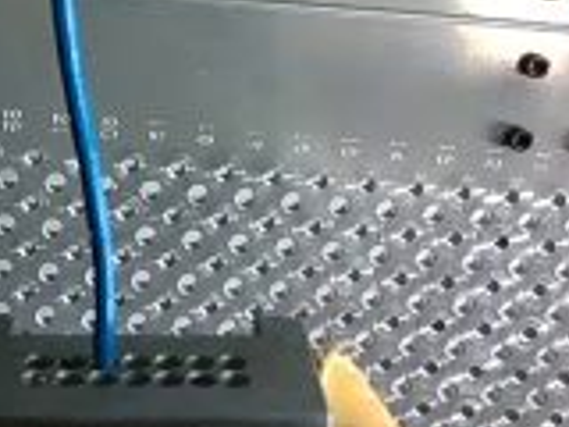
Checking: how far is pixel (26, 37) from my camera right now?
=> 41.9 cm
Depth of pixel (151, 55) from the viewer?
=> 42.8 cm
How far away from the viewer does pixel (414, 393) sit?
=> 48.9 cm
